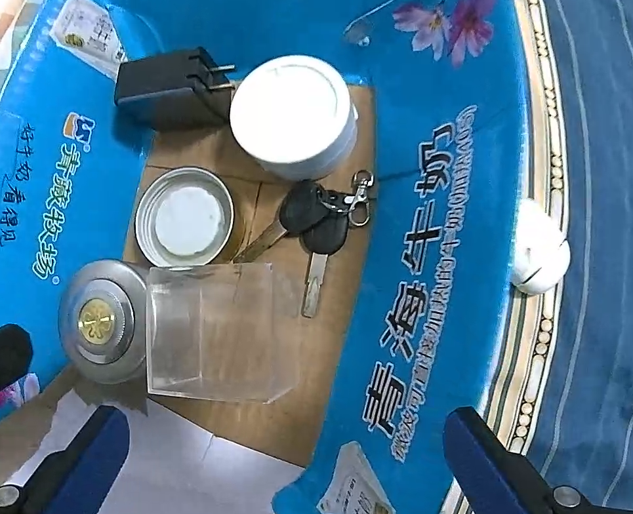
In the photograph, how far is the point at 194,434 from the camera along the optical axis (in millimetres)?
229

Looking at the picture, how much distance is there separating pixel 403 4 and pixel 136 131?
0.593 ft

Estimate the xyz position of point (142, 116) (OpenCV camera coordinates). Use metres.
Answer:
(-0.107, -0.091, 0.227)

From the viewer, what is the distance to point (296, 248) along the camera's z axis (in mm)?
238

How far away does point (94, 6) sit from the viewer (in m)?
0.186

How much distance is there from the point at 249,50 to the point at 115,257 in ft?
0.508

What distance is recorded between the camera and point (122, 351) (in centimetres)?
18.9

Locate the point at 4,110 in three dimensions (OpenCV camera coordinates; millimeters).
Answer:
(-162, -84, 158)

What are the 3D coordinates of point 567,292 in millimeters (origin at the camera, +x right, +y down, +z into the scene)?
(147, 17, 203)

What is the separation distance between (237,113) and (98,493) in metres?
0.174

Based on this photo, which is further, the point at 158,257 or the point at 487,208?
the point at 158,257

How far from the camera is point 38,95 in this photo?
174 millimetres

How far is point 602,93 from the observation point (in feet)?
0.696

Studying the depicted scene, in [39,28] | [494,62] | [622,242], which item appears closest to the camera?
[494,62]

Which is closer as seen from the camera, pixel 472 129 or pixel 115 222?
pixel 472 129

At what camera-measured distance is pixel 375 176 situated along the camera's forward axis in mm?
233

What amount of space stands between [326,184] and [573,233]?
0.153 metres

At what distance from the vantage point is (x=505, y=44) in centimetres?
12.7

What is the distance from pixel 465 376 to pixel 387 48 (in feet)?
0.552

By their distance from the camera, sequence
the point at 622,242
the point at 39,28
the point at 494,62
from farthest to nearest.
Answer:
the point at 622,242 > the point at 39,28 > the point at 494,62

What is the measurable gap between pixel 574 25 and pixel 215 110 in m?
0.268

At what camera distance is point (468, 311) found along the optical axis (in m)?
0.137

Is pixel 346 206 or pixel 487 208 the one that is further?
pixel 346 206
